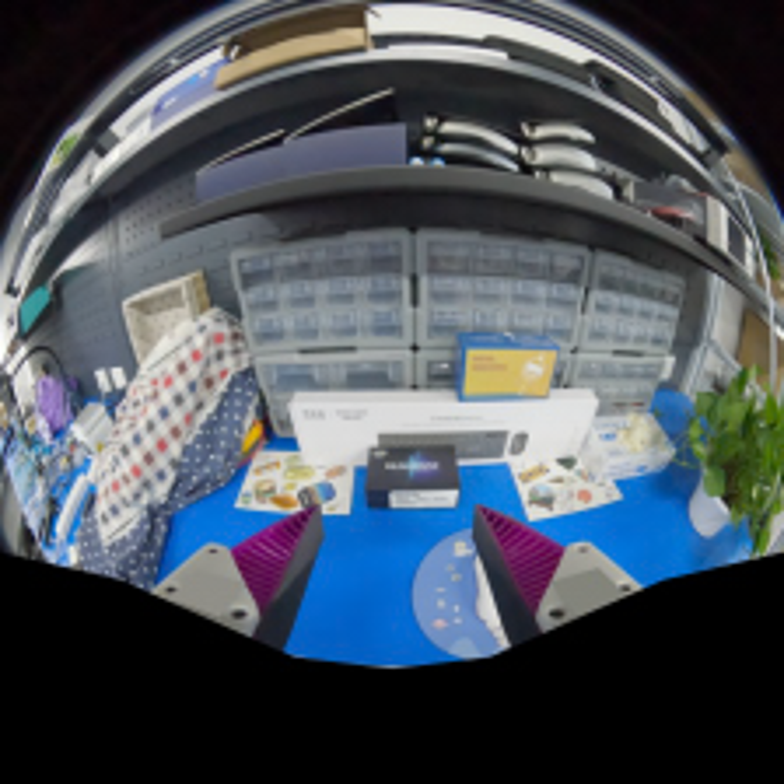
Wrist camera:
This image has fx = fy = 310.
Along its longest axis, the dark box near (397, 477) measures thirteen centimetres.
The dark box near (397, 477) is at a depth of forty-five centimetres.
